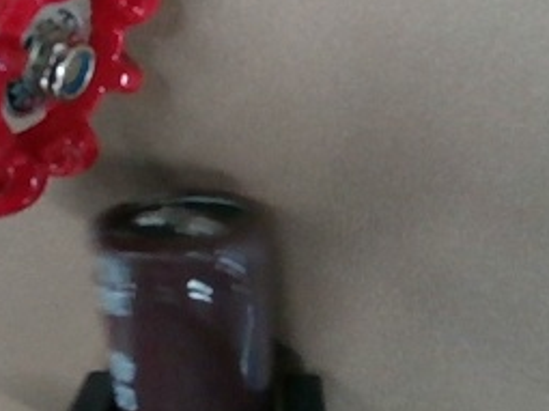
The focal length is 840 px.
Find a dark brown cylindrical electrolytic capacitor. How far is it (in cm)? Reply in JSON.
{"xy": [188, 276], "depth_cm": 12.9}
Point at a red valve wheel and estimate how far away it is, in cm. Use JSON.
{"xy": [20, 63], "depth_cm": 10.6}
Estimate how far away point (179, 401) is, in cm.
13.4
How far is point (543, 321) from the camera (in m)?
0.153
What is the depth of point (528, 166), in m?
0.146
